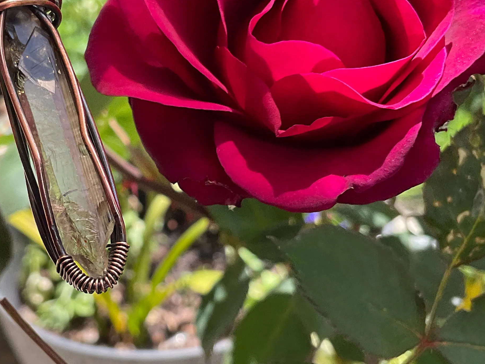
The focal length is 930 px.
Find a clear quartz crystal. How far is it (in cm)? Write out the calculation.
Pixel: (58, 140)
Edges: (16, 8), (101, 274)
Size in the image = √((101 - 16)² + (274 - 8)²) = 279 px
Physical size ≈ 3.9 cm
Distance = focal length · physical size / size in the image = 930 · 3.9 / 279 = 13.0 cm
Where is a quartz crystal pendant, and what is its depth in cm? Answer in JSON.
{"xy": [44, 104], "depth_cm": 13.2}
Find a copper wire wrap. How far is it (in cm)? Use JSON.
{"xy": [50, 12], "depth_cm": 13.9}
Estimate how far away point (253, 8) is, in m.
0.137
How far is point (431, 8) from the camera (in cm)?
12.8
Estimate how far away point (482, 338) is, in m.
0.153
